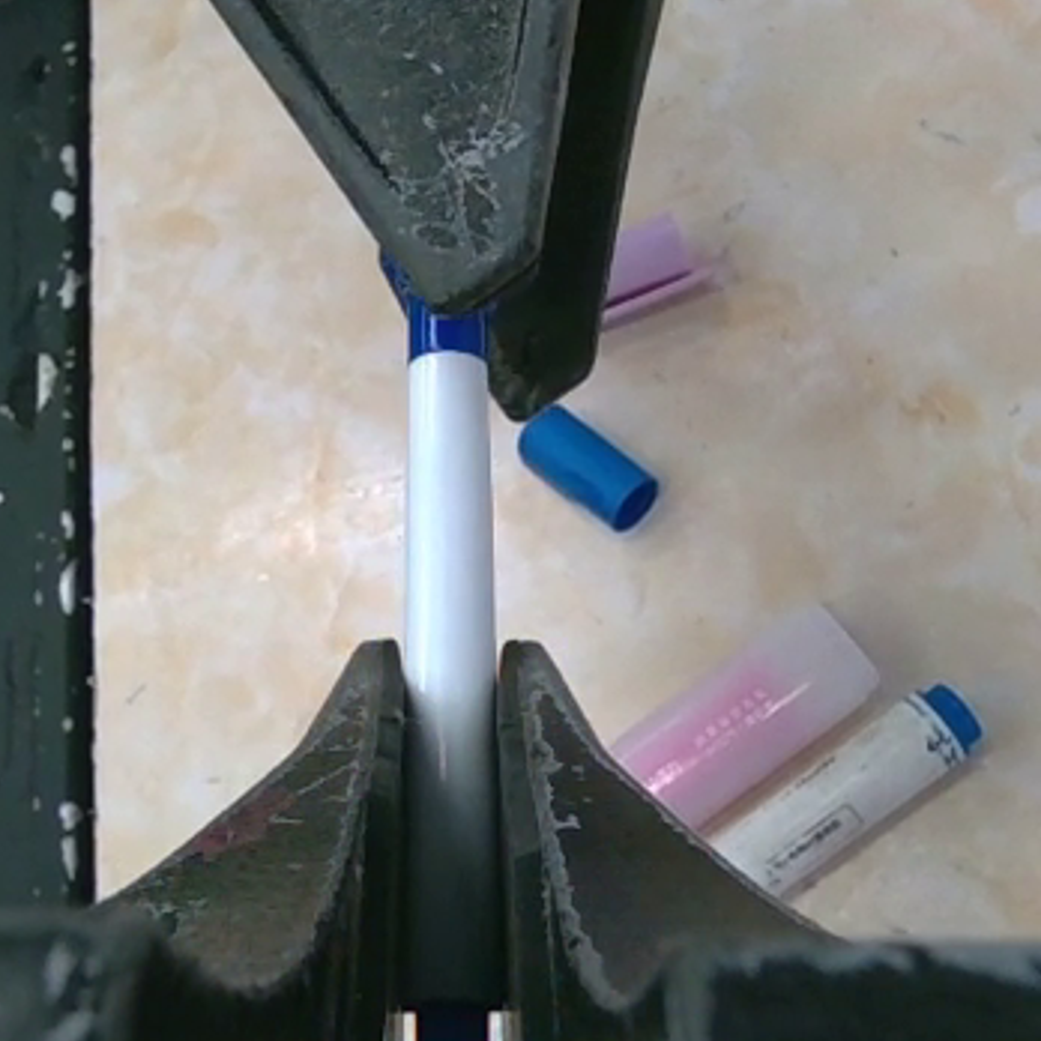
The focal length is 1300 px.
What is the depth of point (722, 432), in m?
0.29
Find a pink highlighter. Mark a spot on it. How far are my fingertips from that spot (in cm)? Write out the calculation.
Where the fingertips would meet: pixel (462, 676), depth ≈ 14.9 cm
Pink highlighter: pixel (773, 698), depth ≈ 25.3 cm
Forward = object depth − fingertip depth = 25.3 − 14.9 = 10.4 cm
Right of the fingertips ≈ 5.8 cm
Down from the fingertips ≈ 1.9 cm
Total distance = √(forward² + right² + down²) = √(10.4² + 5.8² + 1.9²) = 12.1 cm
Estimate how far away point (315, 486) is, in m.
0.32
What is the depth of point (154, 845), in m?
0.29
